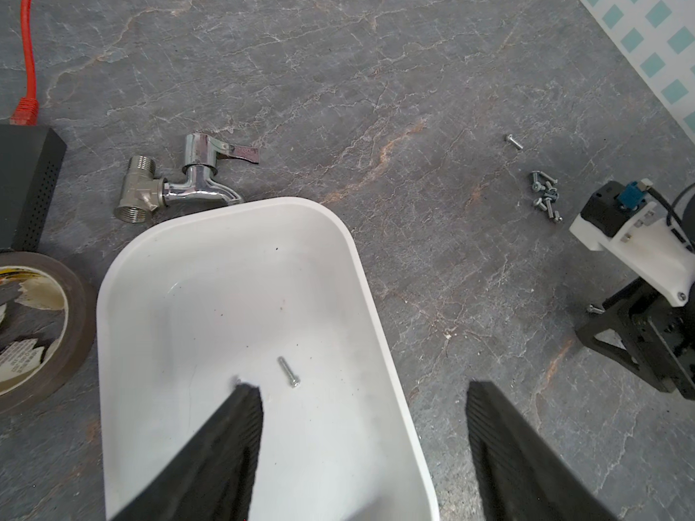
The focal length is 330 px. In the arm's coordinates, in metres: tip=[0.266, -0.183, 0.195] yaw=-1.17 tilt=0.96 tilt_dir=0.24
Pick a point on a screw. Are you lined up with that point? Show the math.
Screw: pixel (294, 381)
Where the gripper would land, going straight down: (309, 401)
Offset right in the picture ~ -0.012 m
Offset up in the picture ~ 0.013 m
Picture right, in the arm's axes = (cos(yaw), sin(yaw)) = (cos(-1.17), sin(-1.17)) = (0.390, -0.921)
Picture up, in the arm's axes = (-sin(yaw), cos(yaw)) = (0.921, 0.390)
Move = offset right * picture right + offset up * picture up = -0.012 * (0.390, -0.921) + 0.013 * (0.921, 0.390) = (0.007, 0.016) m
Goal = tip + move = (0.266, -0.183) + (0.007, 0.016) = (0.273, -0.167) m
Length of the move = sqrt(0.007**2 + 0.016**2) = 0.017 m
Lined up (within 0.02 m)? 0.017 < 0.02, so yes
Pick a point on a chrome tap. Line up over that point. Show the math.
Chrome tap: pixel (148, 193)
Where the gripper would land, going straight down: (309, 401)
Offset right in the picture ~ -0.141 m
Offset up in the picture ~ 0.140 m
Picture right, in the arm's axes = (cos(yaw), sin(yaw)) = (cos(-1.17), sin(-1.17)) = (0.390, -0.921)
Picture up, in the arm's axes = (-sin(yaw), cos(yaw)) = (0.921, 0.390)
Move = offset right * picture right + offset up * picture up = -0.141 * (0.390, -0.921) + 0.140 * (0.921, 0.390) = (0.074, 0.184) m
Goal = tip + move = (0.266, -0.183) + (0.074, 0.184) = (0.340, 0.001) m
Length of the move = sqrt(0.074**2 + 0.184**2) = 0.198 m
Lined up before the move (within 0.02 m)? 0.198 >= 0.02, so no
